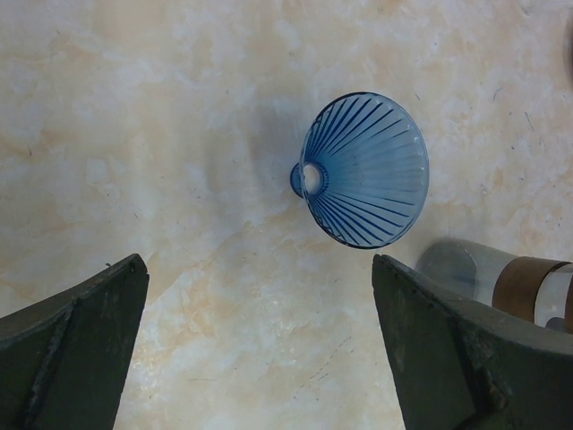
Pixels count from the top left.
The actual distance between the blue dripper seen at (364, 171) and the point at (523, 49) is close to 11 in.
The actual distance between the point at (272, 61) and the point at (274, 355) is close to 9 in.
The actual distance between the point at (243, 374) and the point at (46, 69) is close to 10 in.
